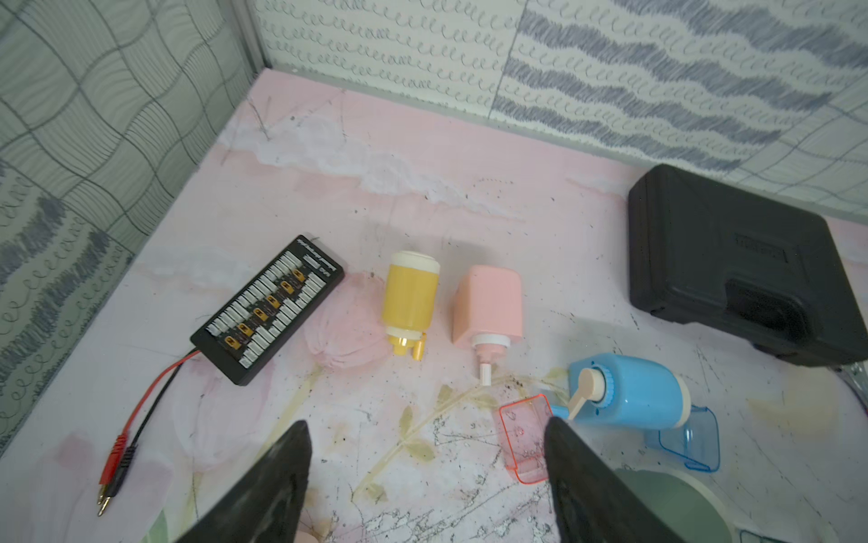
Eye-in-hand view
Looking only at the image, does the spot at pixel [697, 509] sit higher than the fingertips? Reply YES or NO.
NO

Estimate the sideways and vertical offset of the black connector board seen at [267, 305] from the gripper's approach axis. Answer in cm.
16.4 centimeters left; 8.9 centimeters down

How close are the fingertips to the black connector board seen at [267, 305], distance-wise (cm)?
around 27.2 centimeters

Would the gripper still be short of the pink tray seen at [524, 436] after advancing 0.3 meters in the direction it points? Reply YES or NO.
NO

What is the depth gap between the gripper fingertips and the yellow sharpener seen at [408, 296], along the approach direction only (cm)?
around 16.2 centimeters

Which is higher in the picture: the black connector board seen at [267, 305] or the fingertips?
the black connector board seen at [267, 305]

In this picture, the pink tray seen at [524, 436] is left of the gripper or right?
right

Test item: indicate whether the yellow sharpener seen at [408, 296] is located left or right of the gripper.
left

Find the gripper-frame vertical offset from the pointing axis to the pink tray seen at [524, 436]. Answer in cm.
19.5 centimeters down

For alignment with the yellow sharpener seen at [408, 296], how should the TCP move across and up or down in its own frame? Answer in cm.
1.7 centimeters left; 5.5 centimeters down

